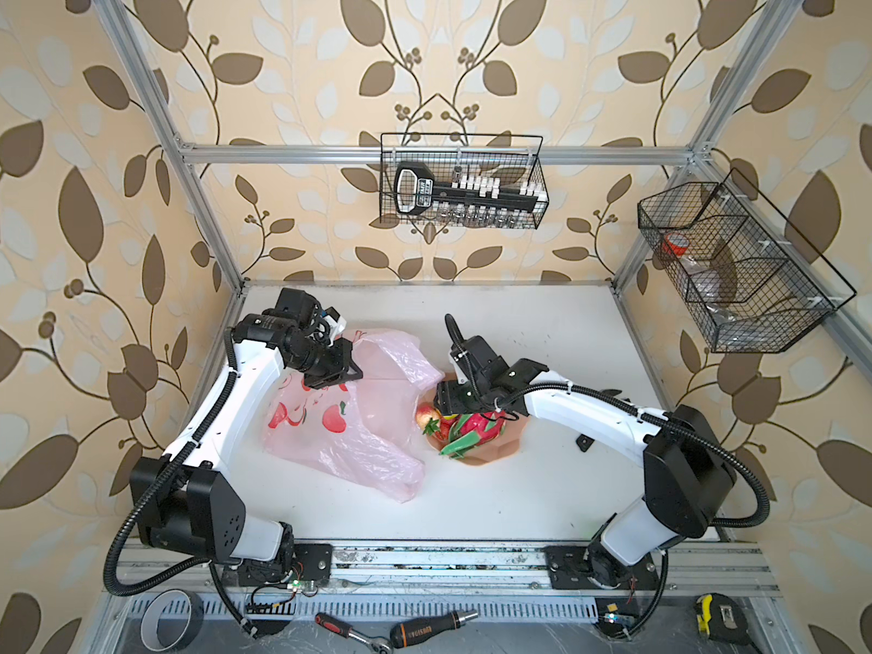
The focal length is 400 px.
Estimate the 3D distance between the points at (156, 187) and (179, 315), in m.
0.295
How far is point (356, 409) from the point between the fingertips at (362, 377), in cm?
7.1
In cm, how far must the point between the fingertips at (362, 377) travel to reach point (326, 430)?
11.9
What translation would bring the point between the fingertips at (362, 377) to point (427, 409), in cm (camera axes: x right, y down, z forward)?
13.1, 7.6, 6.4
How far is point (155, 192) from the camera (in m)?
0.896
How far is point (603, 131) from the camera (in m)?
0.901
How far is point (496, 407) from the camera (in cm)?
62.2
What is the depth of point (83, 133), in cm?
68.9
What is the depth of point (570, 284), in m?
1.252
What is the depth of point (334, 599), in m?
0.722
